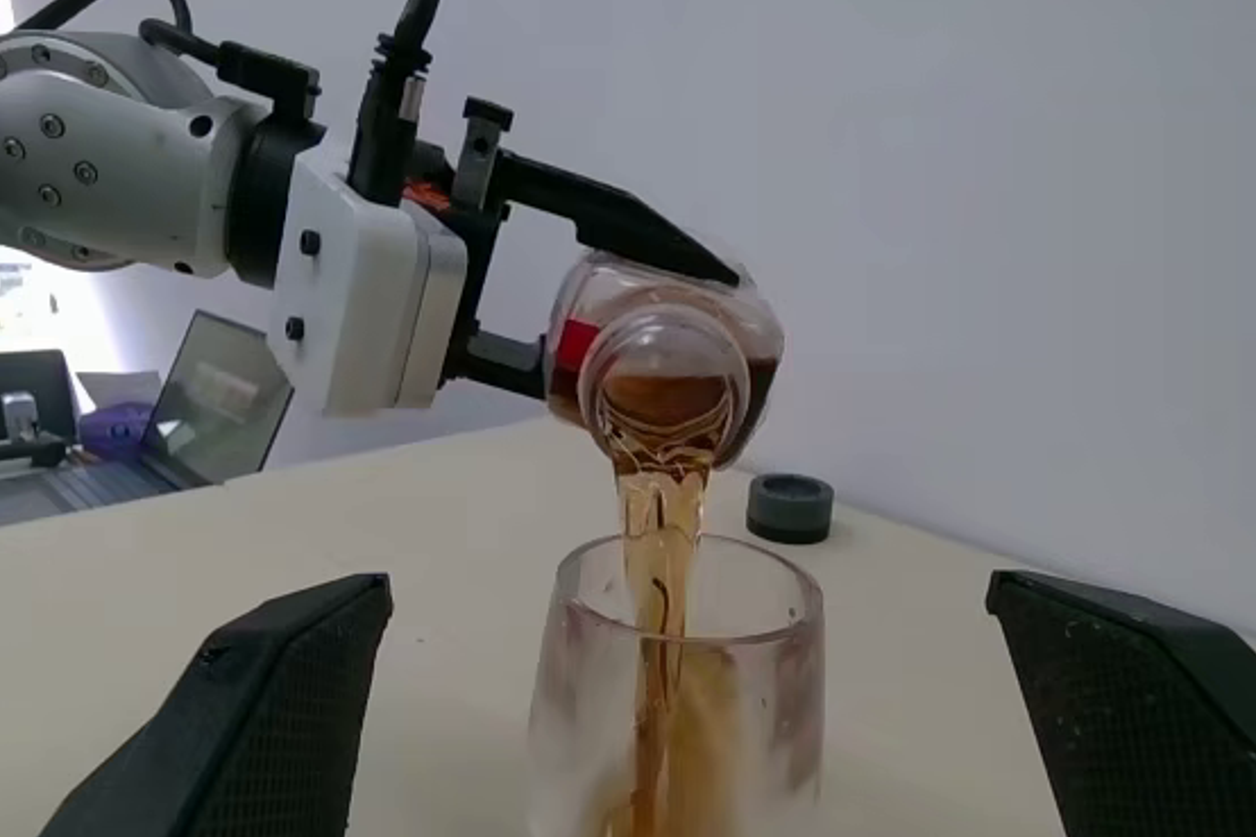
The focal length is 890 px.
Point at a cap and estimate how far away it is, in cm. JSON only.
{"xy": [790, 506], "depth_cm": 66.2}
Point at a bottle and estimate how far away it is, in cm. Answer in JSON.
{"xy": [654, 336], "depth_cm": 20.5}
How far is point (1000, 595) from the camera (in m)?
0.100
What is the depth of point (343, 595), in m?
0.091
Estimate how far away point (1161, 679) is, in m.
0.072
